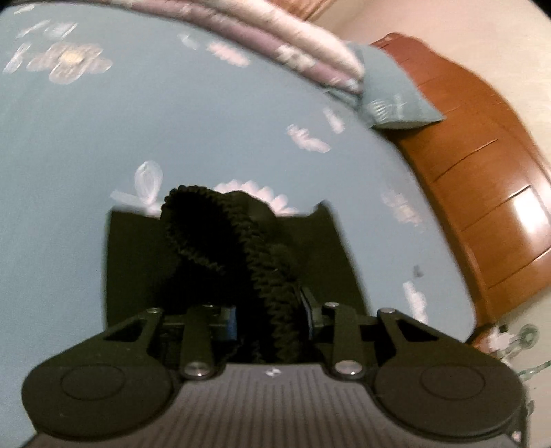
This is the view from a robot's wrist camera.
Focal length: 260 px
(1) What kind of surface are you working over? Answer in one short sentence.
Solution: You are working over what looks like a bed covered with a blue floral sheet.
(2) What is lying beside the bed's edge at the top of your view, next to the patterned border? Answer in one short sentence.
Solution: A blue patterned cushion or pillow is next to the patterned border.
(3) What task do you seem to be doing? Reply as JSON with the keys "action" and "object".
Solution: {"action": "handling or folding", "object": "dark cloth"}
(4) Could you estimate how far the spot at pixel (72, 187) is from the camera? No need to be exact.
Solution: Estimated at 21 centimetres.
(5) How far are the spot at pixel (387, 70) and the blue bedsheet @ (103, 138) from each other? No need to be exact.
Solution: About 124 centimetres.
(6) Estimate the distance from the camera to the blue bedsheet @ (103, 138). No need to be exact.
Solution: Around 26 centimetres.
(7) The spot at pixel (383, 44): how much farther than the spot at pixel (347, 53)? No need to be exact.
Solution: 37 centimetres behind.
